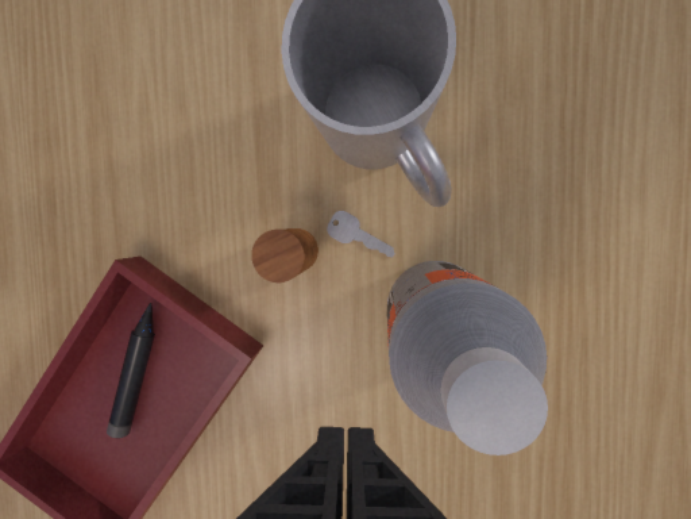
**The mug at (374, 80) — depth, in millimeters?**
Around 258 millimeters.

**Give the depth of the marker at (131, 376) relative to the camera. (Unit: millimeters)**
That's 276 millimeters.

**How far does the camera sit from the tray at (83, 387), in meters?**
The tray at (83, 387) sits about 0.30 meters away.

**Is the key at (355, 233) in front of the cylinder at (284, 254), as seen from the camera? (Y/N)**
N.

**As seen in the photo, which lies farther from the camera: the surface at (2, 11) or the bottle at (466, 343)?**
That's the surface at (2, 11).

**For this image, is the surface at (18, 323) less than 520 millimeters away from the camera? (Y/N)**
Y.

